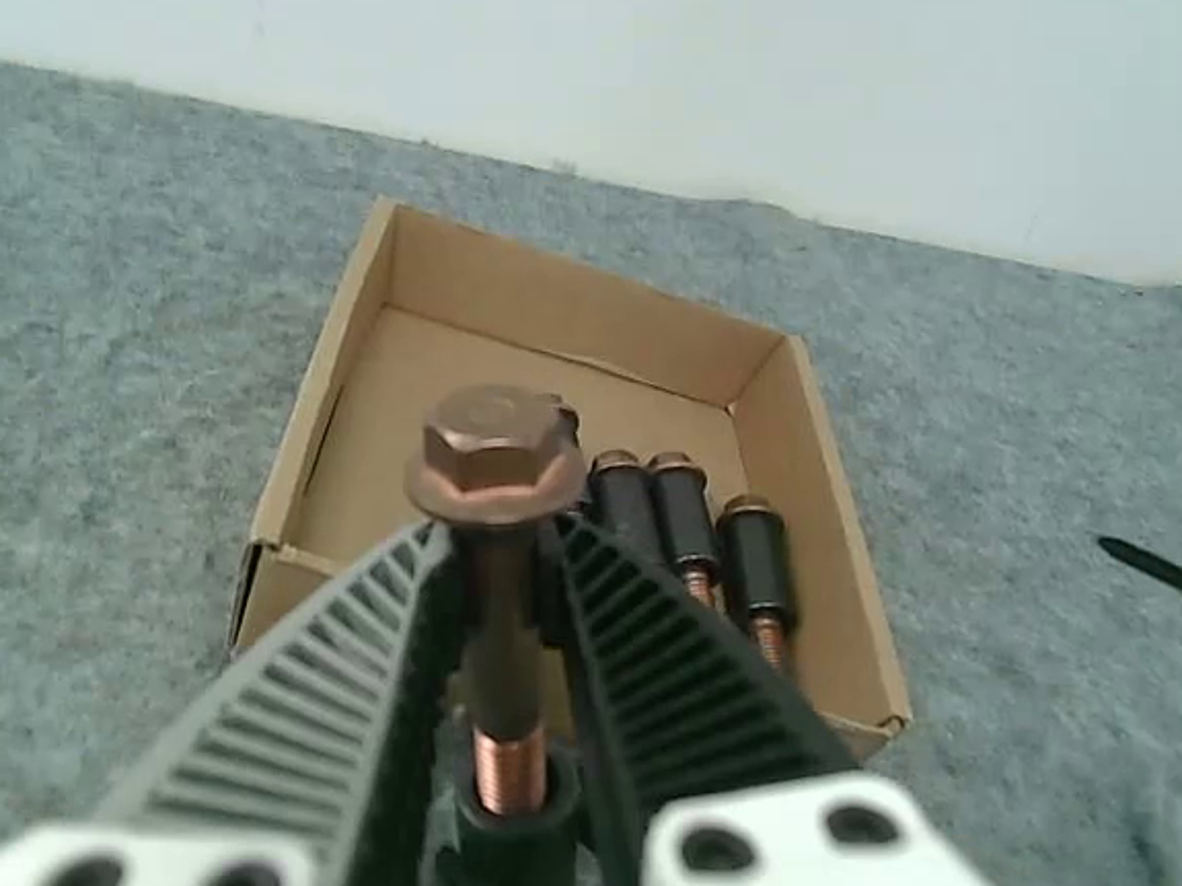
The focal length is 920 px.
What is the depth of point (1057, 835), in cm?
25.1
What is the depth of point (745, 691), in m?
0.09
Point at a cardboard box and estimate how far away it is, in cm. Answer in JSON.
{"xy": [445, 307], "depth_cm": 35.0}
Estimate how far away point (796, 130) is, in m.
0.51
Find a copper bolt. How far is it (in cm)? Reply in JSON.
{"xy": [508, 765], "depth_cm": 13.4}
